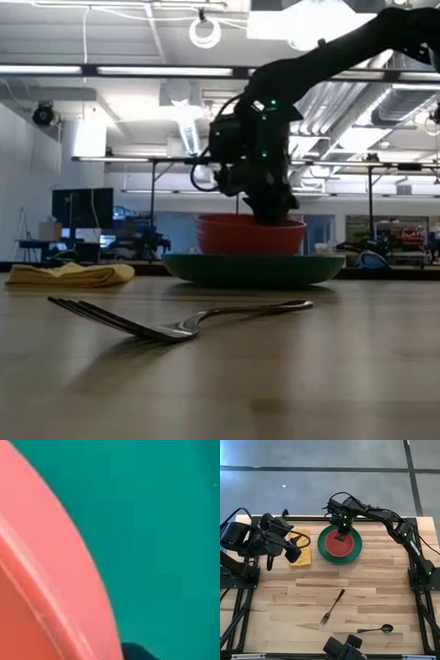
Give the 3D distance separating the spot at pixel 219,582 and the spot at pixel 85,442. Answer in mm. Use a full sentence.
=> As the crow flies, the spot at pixel 219,582 to the spot at pixel 85,442 is 64mm.
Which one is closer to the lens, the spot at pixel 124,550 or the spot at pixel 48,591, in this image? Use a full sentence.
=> From the camera's viewpoint, the closer of the spot at pixel 124,550 and the spot at pixel 48,591 is the spot at pixel 48,591.
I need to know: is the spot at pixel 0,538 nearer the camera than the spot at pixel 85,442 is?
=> Yes
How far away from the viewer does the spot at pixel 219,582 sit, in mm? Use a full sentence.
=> The spot at pixel 219,582 is at a depth of 168mm.
